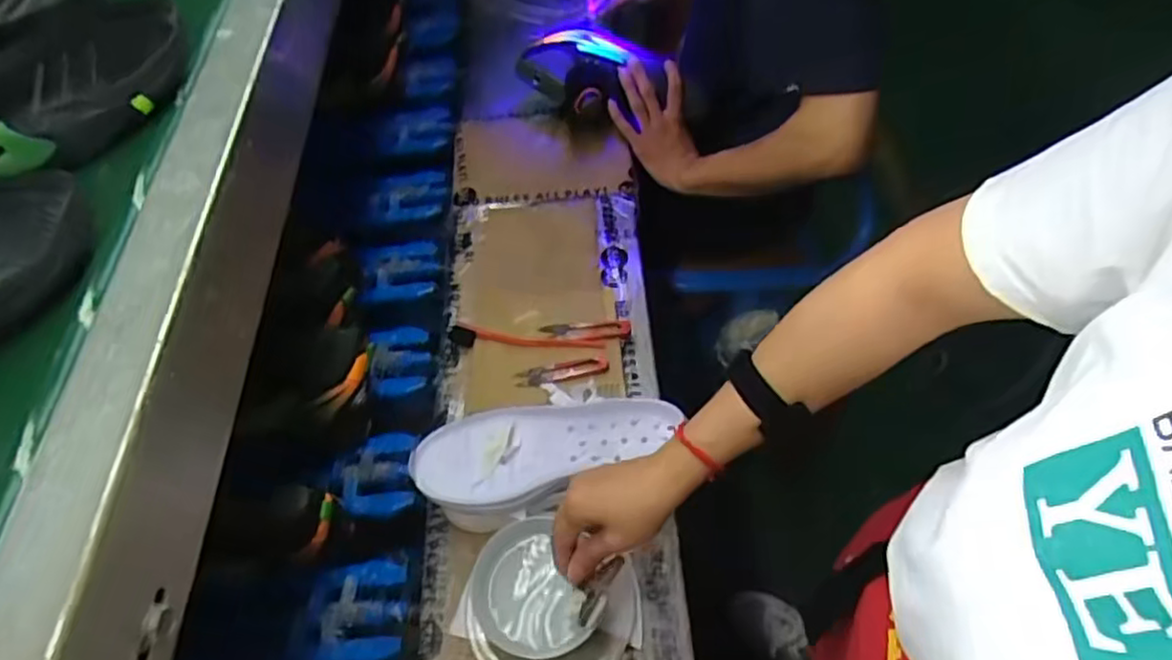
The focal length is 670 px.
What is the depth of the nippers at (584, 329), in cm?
74.9
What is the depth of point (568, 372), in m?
0.710
